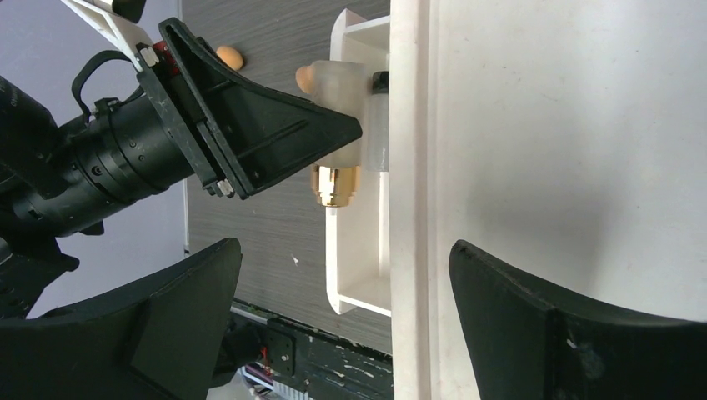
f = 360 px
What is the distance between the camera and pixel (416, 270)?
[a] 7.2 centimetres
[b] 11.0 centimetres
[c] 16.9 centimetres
c
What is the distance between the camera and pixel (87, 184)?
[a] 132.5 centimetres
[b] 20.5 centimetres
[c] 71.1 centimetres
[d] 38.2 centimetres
b
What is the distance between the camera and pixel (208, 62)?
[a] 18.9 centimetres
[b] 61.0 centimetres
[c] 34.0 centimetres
a
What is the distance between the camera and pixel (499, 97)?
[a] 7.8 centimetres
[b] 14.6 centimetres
b
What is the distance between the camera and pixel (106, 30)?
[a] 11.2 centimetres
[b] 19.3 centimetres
b
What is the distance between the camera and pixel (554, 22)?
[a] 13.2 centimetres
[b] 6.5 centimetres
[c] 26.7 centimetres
a
